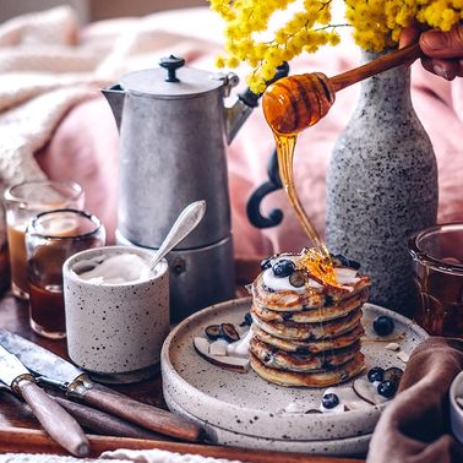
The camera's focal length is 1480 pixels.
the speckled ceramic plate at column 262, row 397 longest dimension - 189 mm
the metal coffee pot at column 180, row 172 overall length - 216 mm
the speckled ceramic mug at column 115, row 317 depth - 1188 mm
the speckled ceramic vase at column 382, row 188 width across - 90 mm
